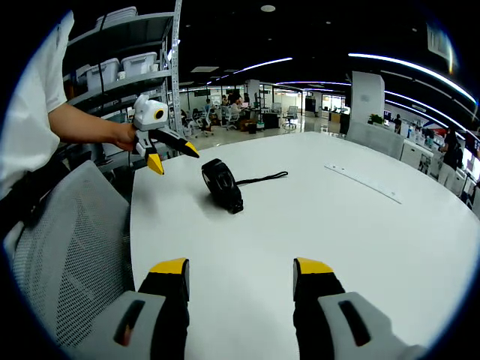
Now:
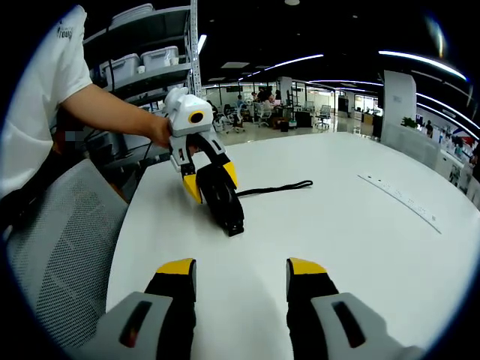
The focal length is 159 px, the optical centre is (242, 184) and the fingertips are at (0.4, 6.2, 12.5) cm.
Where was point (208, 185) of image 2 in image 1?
[213, 179]
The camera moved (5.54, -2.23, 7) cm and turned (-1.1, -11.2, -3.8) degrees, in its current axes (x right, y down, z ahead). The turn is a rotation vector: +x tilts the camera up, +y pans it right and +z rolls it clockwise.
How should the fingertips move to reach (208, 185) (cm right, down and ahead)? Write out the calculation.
In image 1: (213, 179)
Lens distortion: small
Corrected for the turn = (213, 179) rotated by (1.1, 11.2, 3.8) degrees = (245, 175)
Shift in x = 245 − 208 = 37 px
Pixels from centre = 245 − 242 = 3 px
Depth = (focal length × move right − pixels from centre × move ahead) / shift = (159 × 5.54 − 3 × 7) / 37 = (880.86 − 21) / 37 = 859.86 / 37 = 23.2 cm
Right of the camera ≈ -5.2 cm
Down from the camera ≈ 0.1 cm
Offset = (right, down, depth) − fingertips = (-5.2, 0.1, 23.2) − (0.4, 6.2, 12.5) = (-5.6, -6.1, 10.7) cm
Would closing now pinch that exact spot? no
